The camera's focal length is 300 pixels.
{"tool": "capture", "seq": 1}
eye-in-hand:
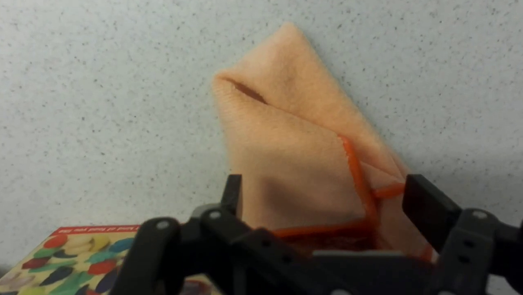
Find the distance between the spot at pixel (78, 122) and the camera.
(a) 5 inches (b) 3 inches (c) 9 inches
c
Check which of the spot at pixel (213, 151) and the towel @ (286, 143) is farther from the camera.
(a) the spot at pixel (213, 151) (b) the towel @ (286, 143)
a
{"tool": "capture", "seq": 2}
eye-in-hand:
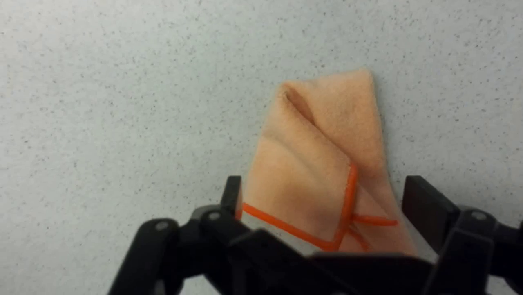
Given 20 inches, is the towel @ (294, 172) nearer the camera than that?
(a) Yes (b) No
a
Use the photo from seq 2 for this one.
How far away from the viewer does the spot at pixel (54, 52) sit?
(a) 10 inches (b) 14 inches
a
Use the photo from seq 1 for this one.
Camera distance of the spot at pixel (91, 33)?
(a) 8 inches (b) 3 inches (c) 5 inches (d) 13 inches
a
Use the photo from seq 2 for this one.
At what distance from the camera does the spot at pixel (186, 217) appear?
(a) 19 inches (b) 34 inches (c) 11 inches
c
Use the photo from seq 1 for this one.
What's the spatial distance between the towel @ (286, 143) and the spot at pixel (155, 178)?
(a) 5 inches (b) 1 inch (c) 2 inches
a
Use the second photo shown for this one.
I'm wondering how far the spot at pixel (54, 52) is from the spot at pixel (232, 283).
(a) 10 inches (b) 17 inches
a
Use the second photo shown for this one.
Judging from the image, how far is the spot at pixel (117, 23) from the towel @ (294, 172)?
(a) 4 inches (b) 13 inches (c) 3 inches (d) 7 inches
d
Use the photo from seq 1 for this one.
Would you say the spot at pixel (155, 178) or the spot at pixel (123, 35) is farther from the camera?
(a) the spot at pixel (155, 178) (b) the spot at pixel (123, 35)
a
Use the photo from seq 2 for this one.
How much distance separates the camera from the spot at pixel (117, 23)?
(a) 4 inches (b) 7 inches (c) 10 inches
c
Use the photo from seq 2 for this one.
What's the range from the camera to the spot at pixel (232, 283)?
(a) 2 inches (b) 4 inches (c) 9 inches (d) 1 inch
b
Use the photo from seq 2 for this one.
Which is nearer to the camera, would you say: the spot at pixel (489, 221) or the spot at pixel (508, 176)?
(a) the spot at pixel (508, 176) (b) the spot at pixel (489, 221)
b
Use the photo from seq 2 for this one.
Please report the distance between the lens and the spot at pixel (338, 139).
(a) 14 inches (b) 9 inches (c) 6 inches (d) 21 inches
b
